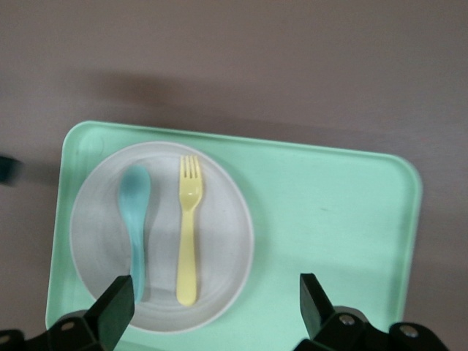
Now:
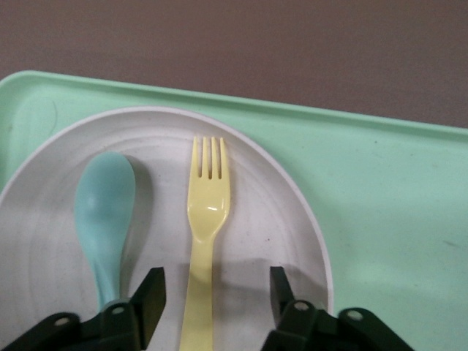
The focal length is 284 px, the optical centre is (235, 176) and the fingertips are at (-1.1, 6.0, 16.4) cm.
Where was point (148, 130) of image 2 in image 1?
[156, 152]
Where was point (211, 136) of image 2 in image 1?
[190, 155]
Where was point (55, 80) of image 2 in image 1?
[103, 125]
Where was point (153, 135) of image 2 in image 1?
[159, 155]
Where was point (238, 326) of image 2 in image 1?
[209, 260]
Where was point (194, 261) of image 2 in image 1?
[183, 223]
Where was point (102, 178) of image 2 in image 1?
[132, 180]
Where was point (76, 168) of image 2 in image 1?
[117, 174]
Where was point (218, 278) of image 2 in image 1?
[197, 232]
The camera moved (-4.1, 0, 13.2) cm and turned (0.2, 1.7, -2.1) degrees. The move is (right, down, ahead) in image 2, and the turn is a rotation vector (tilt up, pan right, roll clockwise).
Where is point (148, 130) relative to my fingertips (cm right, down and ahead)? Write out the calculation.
In image 1: (156, 152)
Lens distortion: small
With the camera's turn undone = (156, 152) rotated by (-0.2, -1.7, 2.1) degrees = (148, 150)
Shift in y = 150 - 130 = 20 px
Pixels from centre = 150 - 176 = -26 px
Depth = (focal length * move down - pixels from centre * move ahead) / shift = (284 * 0 - (-26) * 13.2) / 20 = (0 - (-343.2)) / 20 = 343.2 / 20 = 17.2 cm
Right of the camera = (x - centre x) * depth / focal length = (148 - 235) * 17.2 / 284 = -5.3 cm
Down from the camera = (y - centre y) * depth / focal length = (130 - 176) * 17.2 / 284 = -2.8 cm
From the fingertips = (right, down, depth) - fingertips = (-5.3, -2.8, 17.2) - (-1.1, 6.0, 16.4) = (-4.2, -8.8, 0.8) cm
Would closing now pinch that exact spot? no
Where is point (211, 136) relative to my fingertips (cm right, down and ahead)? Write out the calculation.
In image 1: (190, 155)
Lens distortion: small
With the camera's turn undone = (190, 155) rotated by (-0.2, -1.7, 2.1) degrees = (182, 154)
Shift in x = 182 - 211 = -29 px
Pixels from centre = 182 - 235 = -53 px
Depth = (focal length * move right - pixels from centre * move ahead) / shift = (284 * (-4.1) - (-53) * 13.2) / (-29) = (-1164.4 - (-699.6)) / (-29) = -464.8 / (-29) = 16.0 cm
Right of the camera = (x - centre x) * depth / focal length = (211 - 235) * 16.0 / 284 = -1.4 cm
Down from the camera = (y - centre y) * depth / focal length = (136 - 176) * 16.0 / 284 = -2.3 cm
From the fingertips = (right, down, depth) - fingertips = (-1.4, -2.3, 16.0) - (-1.1, 6.0, 16.4) = (-0.3, -8.3, -0.4) cm
Would closing now pinch that exact spot? no
